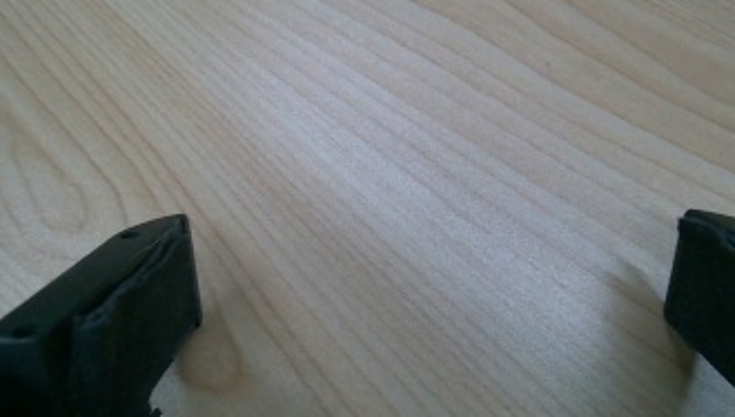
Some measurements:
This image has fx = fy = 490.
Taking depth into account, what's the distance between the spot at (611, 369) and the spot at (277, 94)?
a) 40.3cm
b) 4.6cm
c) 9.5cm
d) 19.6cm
c
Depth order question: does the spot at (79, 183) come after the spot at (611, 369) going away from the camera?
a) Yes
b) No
a
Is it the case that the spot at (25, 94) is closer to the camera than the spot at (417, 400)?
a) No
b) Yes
a
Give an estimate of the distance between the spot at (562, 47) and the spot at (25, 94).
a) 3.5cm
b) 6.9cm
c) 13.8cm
c
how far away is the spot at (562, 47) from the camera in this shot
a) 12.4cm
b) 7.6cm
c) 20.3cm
a
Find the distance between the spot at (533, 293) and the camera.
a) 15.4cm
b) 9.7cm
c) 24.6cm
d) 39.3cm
b
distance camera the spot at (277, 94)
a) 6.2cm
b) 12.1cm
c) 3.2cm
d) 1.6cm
b
